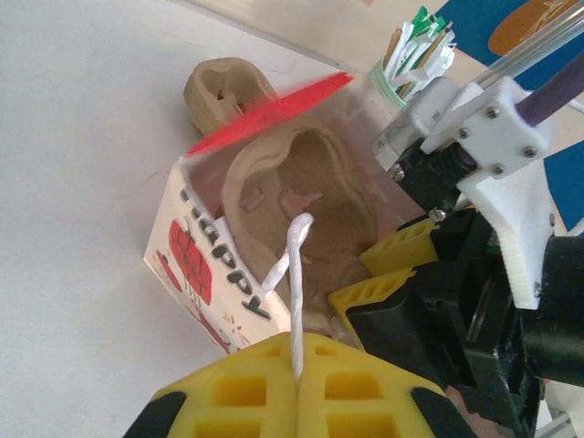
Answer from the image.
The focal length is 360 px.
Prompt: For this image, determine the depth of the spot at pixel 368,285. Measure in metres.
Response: approx. 0.180 metres

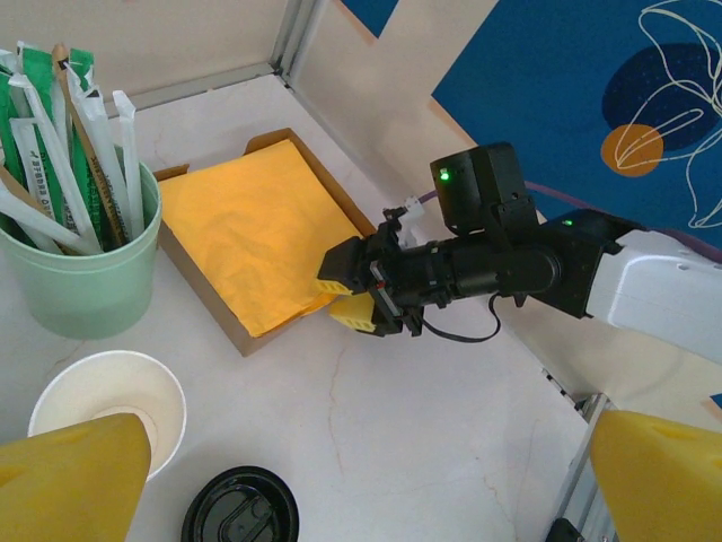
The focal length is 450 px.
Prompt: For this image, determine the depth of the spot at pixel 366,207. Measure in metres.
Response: approx. 0.643 metres

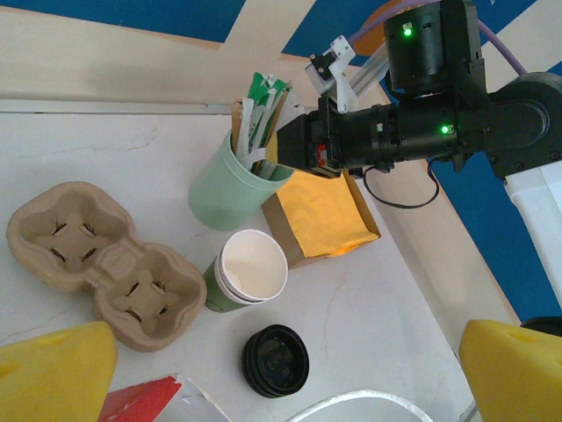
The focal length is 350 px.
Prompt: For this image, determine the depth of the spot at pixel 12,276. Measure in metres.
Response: approx. 0.384 metres

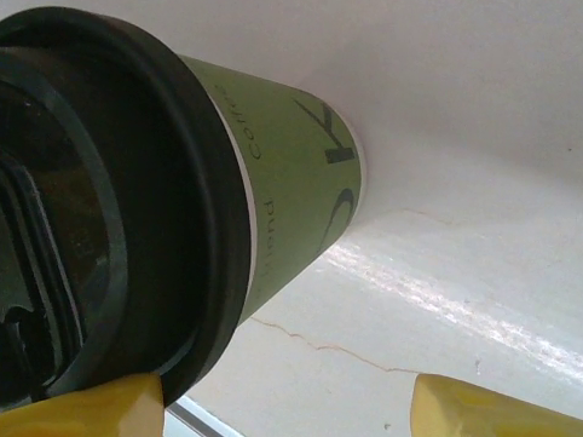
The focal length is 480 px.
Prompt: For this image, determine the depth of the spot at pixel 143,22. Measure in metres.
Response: approx. 0.219 metres

